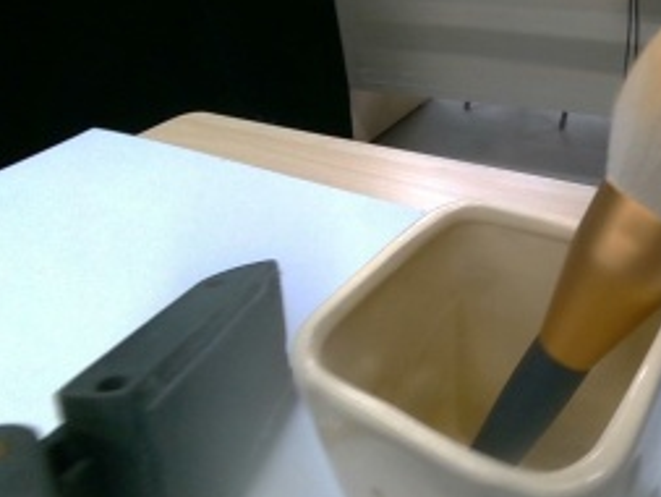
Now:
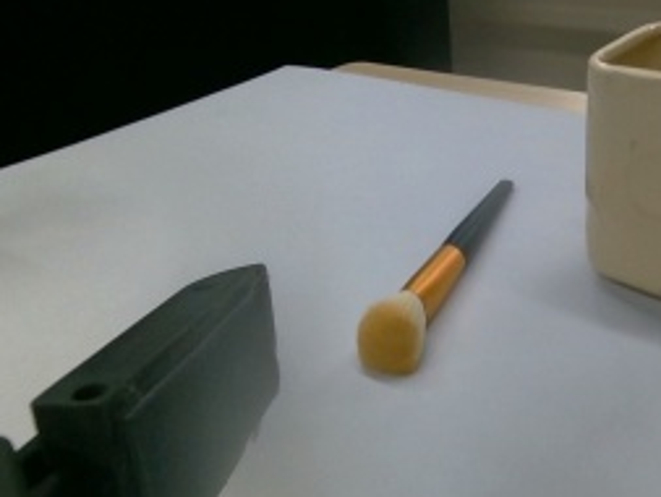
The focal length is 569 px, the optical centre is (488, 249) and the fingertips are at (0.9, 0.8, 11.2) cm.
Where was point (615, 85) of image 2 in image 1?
[323, 409]
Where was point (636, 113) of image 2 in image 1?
[365, 462]
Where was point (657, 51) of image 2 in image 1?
[456, 241]
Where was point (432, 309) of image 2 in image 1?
out of view
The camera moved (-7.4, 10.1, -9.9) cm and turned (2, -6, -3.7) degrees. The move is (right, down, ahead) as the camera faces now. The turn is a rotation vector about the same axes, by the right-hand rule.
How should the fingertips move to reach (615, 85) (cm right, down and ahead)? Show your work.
Same point in image 1: (323, 409)
Lens distortion: small
Corrected for the turn = (323, 409) rotated by (-2, 6, 3.7) degrees = (374, 417)
Parallax in y = 417 - 85 = 332 px
Pixels from centre = 417 - 249 = 168 px
Depth = (focal length × move down - pixels from centre × move ahead) / parallax = (569 × 10.1 - 168 × (-9.9)) / 332 = (5746.9 - (-1663.2)) / 332 = 7410.1 / 332 = 22.3 cm
Right of the camera = (x - centre x) × depth / focal length = (615 - 488) × 22.3 / 569 = 5.0 cm
Down from the camera = (y - centre y) × depth / focal length = (85 - 249) × 22.3 / 569 = -6.4 cm
Offset = (right, down, depth) - fingertips = (5.0, -6.4, 22.3) - (0.9, 0.8, 11.2) = (4.1, -7.2, 11.1) cm
Between the fingers? no
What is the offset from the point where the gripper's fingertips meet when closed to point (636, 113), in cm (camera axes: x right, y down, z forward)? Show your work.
Same point in image 1: (365, 462)
Lens distortion: small
Corrected for the turn = (365, 462) rotated by (-2, 6, 3.7) degrees = (411, 474)
Parallax in y = 474 - 113 = 361 px
Pixels from centre = 474 - 249 = 225 px
Depth = (focal length × move down - pixels from centre × move ahead) / parallax = (569 × 10.1 - 225 × (-9.9)) / 361 = (5746.9 - (-2227.5)) / 361 = 7974.4 / 361 = 22.1 cm
Right of the camera = (x - centre x) × depth / focal length = (636 - 488) × 22.1 / 569 = 5.7 cm
Down from the camera = (y - centre y) × depth / focal length = (113 - 249) × 22.1 / 569 = -5.3 cm
Offset = (right, down, depth) - fingertips = (5.7, -5.3, 22.1) - (0.9, 0.8, 11.2) = (4.8, -6.1, 10.9) cm
Between the fingers? no
